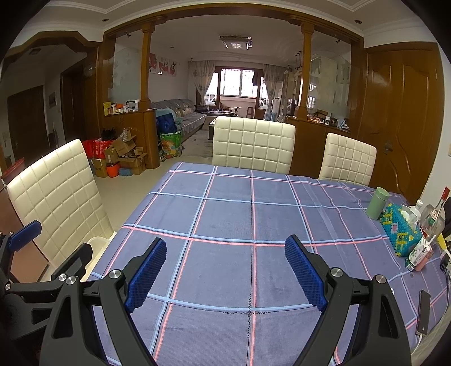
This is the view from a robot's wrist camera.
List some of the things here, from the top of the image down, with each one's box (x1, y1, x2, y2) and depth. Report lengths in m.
- gray curtain: [189, 61, 215, 105]; 4.731 m
- gray curtain: [263, 64, 286, 120]; 4.590 m
- gray sofa: [151, 99, 207, 142]; 3.593 m
- cream leather chair: [213, 117, 295, 174]; 0.799 m
- cardboard box: [111, 131, 136, 157]; 2.004 m
- cream leather chair: [319, 133, 377, 186]; 0.795 m
- red bag: [82, 139, 96, 159]; 1.929 m
- red bag: [94, 140, 114, 159]; 1.910 m
- cardboard box: [104, 146, 119, 164]; 2.014 m
- cardboard box: [133, 147, 144, 156]; 2.155 m
- cardboard box: [118, 153, 147, 175]; 2.151 m
- cardboard box: [92, 159, 108, 178]; 2.020 m
- orange bucket: [106, 162, 120, 178]; 2.098 m

